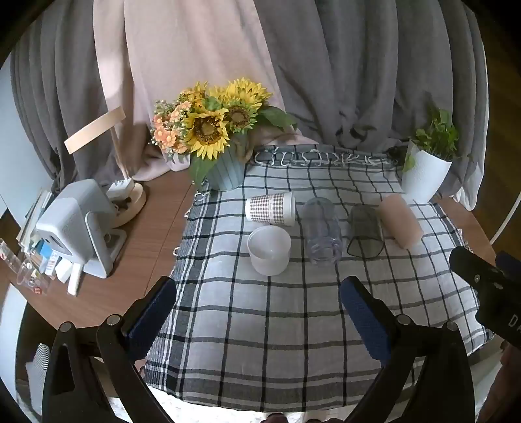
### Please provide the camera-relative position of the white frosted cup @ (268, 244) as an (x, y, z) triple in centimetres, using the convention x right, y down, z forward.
(1.7, 3.8, 31.7)

